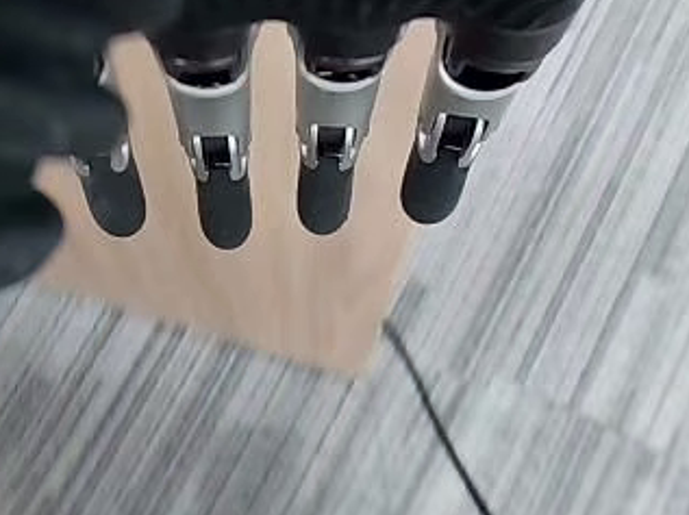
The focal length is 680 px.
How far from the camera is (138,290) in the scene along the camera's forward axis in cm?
54.6

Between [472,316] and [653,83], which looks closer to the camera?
[472,316]

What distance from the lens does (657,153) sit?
0.77 m

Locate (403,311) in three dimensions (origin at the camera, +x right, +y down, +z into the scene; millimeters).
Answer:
(54, 52, 666)

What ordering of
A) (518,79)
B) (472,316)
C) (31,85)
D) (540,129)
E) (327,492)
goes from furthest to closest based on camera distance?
(540,129) > (472,316) > (327,492) > (518,79) > (31,85)

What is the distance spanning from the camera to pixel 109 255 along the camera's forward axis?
1.637 feet

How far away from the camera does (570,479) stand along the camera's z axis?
24.79 inches

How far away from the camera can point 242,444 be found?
587 mm

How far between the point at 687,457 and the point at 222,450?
1.329 feet

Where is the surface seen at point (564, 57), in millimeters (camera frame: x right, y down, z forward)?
(211, -193, 803)

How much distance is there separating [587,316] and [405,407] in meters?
0.19

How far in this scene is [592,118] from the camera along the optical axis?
77.9 cm

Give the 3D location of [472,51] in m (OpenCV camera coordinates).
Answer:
(0.018, -0.030, 0.116)

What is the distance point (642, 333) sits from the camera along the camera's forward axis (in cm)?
69.4

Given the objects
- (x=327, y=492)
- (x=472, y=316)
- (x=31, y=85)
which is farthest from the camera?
(x=472, y=316)

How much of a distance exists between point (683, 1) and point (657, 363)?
0.40 metres

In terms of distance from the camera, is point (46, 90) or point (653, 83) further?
point (653, 83)

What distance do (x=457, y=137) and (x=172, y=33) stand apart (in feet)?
0.24

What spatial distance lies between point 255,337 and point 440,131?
445mm

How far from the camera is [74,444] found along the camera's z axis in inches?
22.03

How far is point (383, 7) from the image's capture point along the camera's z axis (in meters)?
0.08

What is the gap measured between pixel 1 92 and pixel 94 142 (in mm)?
18

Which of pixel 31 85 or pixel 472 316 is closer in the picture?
pixel 31 85
